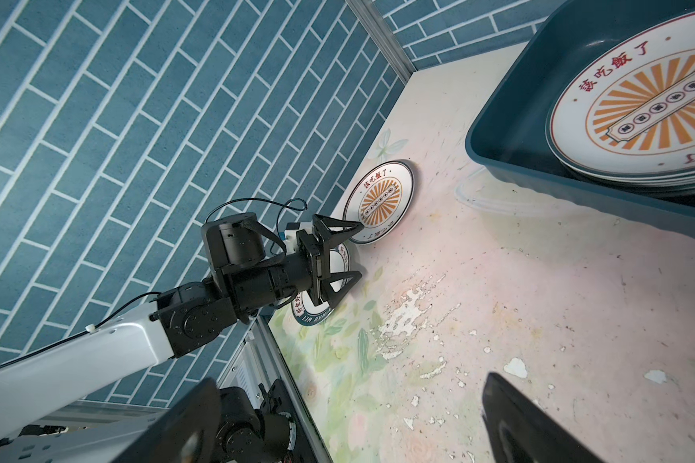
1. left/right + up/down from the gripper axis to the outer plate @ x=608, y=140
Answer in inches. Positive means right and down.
10.4, -1.9
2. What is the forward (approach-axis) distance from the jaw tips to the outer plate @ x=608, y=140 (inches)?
8.4
